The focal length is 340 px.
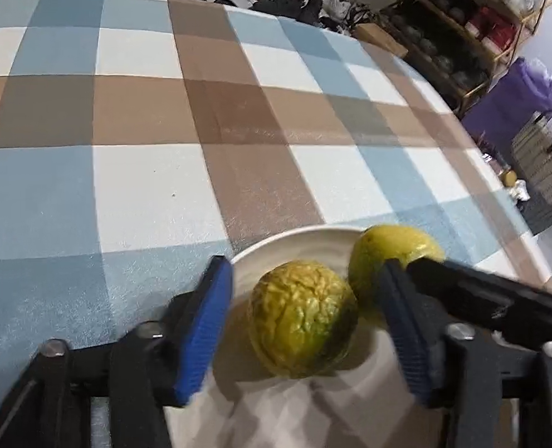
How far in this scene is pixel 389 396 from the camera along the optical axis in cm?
15.8

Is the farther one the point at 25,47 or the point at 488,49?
the point at 488,49

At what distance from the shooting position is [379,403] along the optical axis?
0.504 feet

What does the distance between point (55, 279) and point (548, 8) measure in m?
1.898

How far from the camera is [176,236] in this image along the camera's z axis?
0.165 m

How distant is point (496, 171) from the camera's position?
2.374ft

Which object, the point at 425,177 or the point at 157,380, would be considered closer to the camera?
the point at 157,380

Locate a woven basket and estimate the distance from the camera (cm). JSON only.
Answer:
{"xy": [551, 161], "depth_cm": 77.6}

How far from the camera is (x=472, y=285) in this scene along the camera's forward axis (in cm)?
10.9

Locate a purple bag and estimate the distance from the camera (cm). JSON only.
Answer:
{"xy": [526, 99], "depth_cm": 98.9}

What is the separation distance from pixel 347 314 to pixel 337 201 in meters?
0.121

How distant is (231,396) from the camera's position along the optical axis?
0.425 feet

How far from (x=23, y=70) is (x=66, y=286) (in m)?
0.152

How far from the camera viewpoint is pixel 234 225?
0.601 ft

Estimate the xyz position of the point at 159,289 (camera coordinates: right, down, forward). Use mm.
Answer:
(-53, 30, 148)

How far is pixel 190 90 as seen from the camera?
8.79 inches

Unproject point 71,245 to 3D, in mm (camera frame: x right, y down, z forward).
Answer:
(-94, 13, 138)

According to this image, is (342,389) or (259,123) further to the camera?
(259,123)

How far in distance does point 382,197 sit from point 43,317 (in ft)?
0.754
